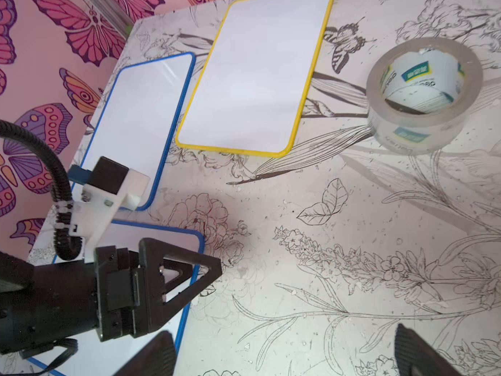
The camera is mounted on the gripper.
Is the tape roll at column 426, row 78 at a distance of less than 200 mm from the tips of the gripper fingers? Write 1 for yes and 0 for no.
0

